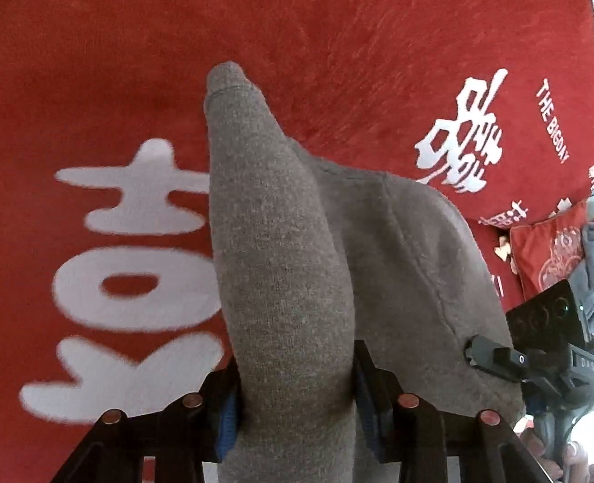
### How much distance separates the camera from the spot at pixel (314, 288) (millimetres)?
~99 millimeters.

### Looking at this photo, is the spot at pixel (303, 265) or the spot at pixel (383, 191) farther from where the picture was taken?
The spot at pixel (383, 191).

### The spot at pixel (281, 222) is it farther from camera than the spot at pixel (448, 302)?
No.

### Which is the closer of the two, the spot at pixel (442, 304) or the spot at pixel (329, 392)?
The spot at pixel (329, 392).

